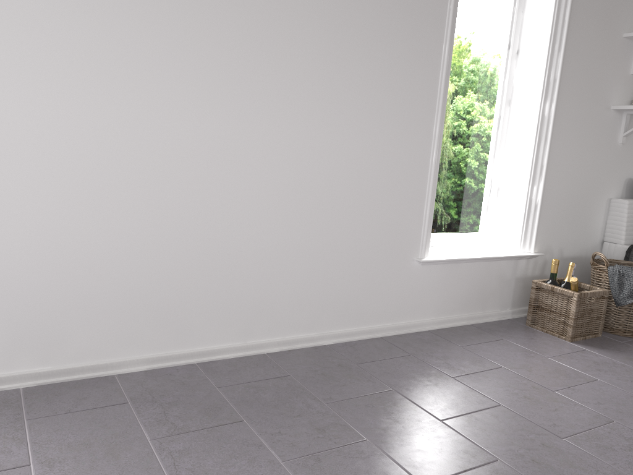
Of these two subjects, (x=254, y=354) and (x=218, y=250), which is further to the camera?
(x=254, y=354)

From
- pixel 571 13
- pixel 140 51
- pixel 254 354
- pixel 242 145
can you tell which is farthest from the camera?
pixel 571 13

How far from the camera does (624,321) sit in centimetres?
294

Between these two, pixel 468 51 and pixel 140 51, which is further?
pixel 468 51

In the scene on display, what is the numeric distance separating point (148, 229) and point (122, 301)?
0.28 m

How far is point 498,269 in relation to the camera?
301 cm

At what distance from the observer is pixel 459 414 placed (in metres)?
1.91

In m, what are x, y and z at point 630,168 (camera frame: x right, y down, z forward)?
(1.99, -0.44, 3.48)

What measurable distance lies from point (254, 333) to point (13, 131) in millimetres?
1161

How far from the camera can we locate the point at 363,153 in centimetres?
241

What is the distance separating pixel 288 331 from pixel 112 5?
141 cm

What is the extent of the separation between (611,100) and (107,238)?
2925mm

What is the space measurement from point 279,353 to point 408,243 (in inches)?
32.2

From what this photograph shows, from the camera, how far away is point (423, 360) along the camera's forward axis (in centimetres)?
238

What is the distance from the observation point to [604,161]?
333 centimetres

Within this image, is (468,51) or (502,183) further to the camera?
(502,183)

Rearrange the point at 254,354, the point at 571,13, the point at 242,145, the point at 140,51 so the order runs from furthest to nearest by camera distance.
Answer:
the point at 571,13, the point at 254,354, the point at 242,145, the point at 140,51

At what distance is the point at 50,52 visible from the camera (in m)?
1.72

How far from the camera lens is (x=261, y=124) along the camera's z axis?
84.1 inches

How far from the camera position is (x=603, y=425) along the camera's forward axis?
192 cm

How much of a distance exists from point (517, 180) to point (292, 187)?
152 cm

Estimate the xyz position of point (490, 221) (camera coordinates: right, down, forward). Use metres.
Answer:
(1.03, -0.09, 3.25)

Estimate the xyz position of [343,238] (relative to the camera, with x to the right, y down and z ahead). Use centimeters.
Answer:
(12, 0, 244)
